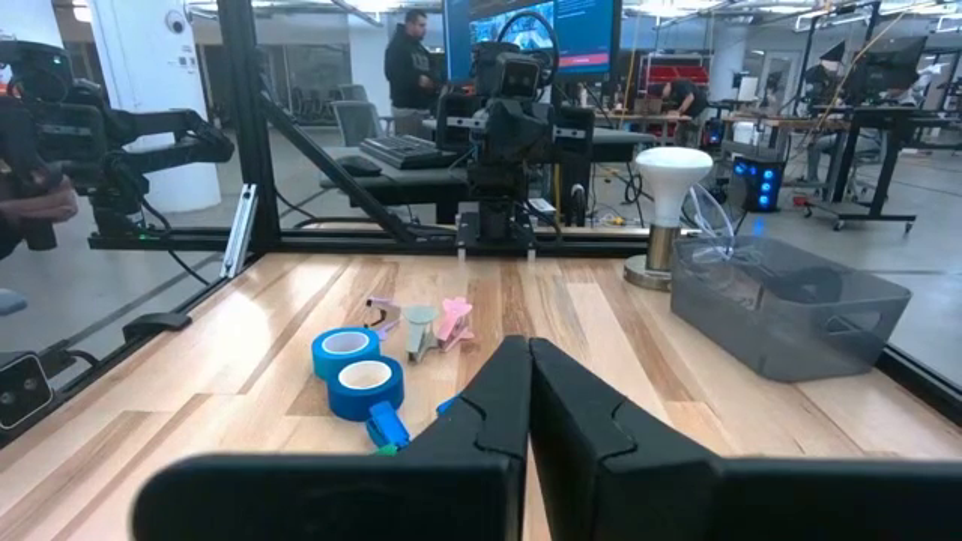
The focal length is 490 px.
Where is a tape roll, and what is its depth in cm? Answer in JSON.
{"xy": [349, 344], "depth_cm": 46.8}
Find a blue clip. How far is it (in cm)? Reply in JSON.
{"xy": [385, 427], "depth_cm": 34.9}
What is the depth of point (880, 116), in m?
3.507
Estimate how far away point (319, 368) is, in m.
0.435
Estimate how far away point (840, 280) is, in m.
0.506
